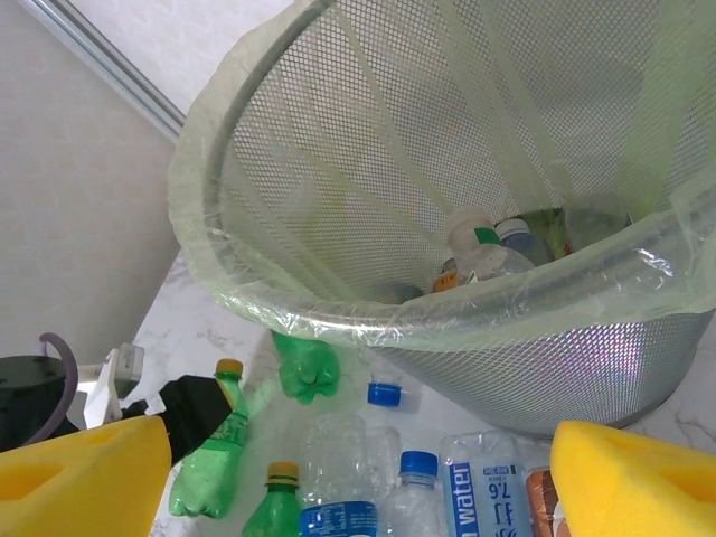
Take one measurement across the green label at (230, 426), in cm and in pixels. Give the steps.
True size ~ 3.0 cm
Endpoints: (227, 441), (234, 412)
Size in the image = sqrt((234 - 227)**2 + (441 - 412)**2) = 30 px
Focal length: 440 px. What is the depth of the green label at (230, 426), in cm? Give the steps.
Depth = focal length * true size / size in the image = 440 * 3.0 / 30 = 44.0 cm
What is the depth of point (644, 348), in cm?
19.2
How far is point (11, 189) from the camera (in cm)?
61.1
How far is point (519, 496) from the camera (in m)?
0.293
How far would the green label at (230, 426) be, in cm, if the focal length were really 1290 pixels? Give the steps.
Depth = focal length * true size / size in the image = 1290 * 3.0 / 30 = 129.0 cm
